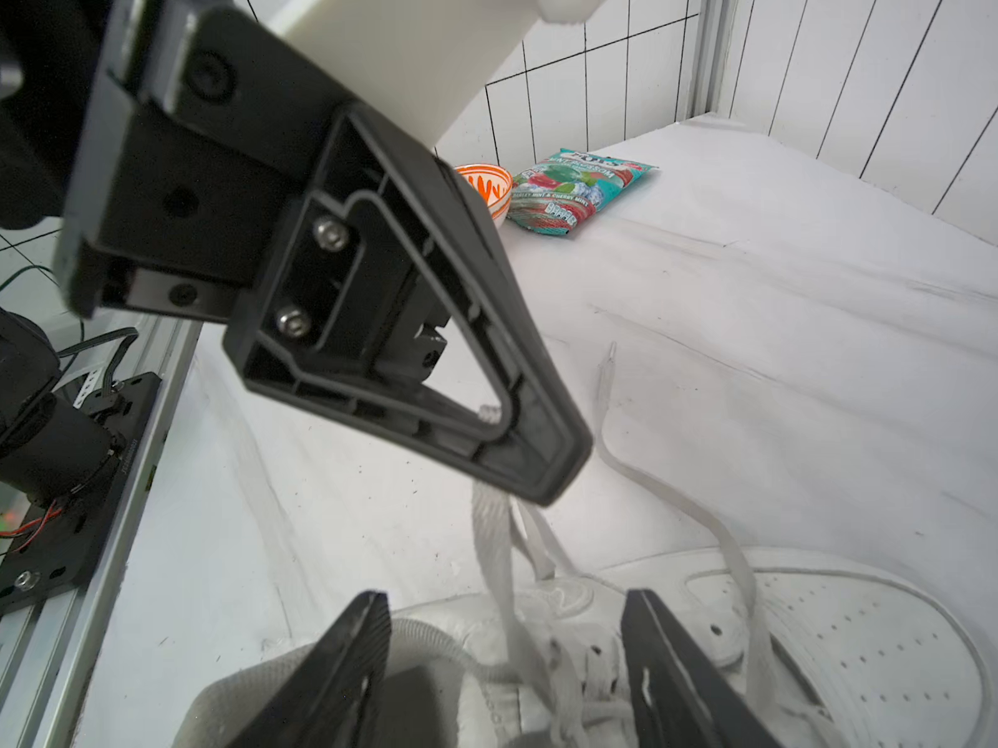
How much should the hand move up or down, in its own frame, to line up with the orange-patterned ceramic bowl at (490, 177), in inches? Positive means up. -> 2.5
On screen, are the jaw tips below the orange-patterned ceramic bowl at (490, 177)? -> yes
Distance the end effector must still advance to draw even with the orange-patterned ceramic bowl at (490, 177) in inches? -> 17.2
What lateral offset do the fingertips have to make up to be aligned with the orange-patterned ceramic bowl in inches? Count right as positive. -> -0.8
